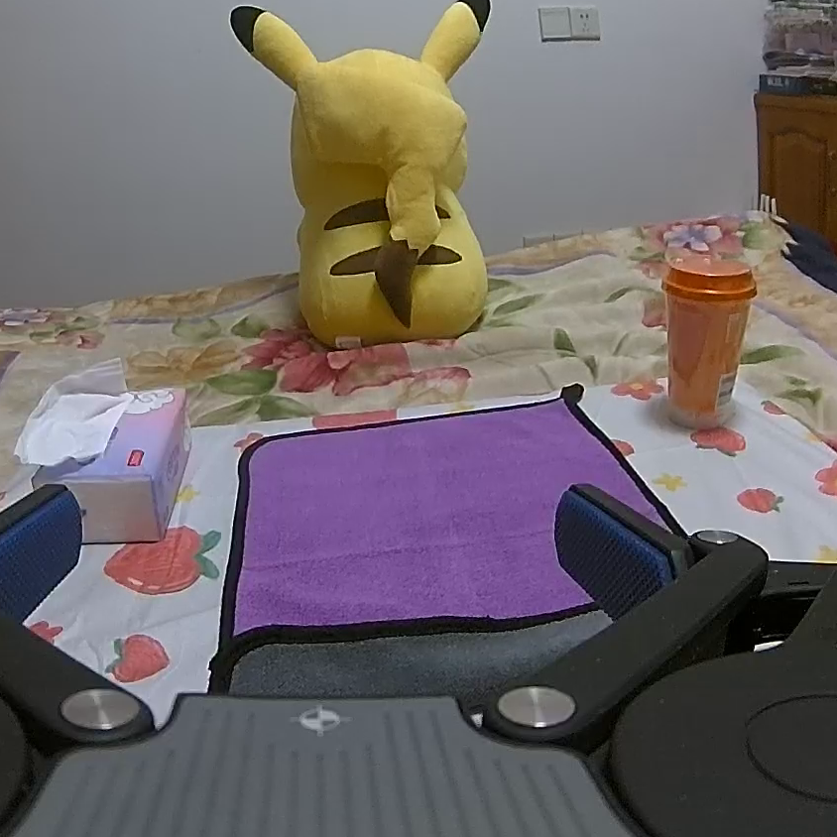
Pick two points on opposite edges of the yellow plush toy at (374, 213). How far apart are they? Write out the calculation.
Actual span ≈ 35.1 cm
Opposite edges: (363, 50), (384, 342)
Apparent span = √((384 - 363)² + (342 - 50)²) = 293 px
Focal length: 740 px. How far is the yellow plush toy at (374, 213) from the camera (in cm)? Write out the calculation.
Distance from the camera = focal length · actual span / apparent span = 740 · 35.1 / 293 = 88.6 cm
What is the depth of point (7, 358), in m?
0.90
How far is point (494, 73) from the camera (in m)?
1.78
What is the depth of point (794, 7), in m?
1.55
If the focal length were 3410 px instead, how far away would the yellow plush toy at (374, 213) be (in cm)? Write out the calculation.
Distance from the camera = focal length · actual span / apparent span = 3410 · 35.1 / 293 = 408.5 cm
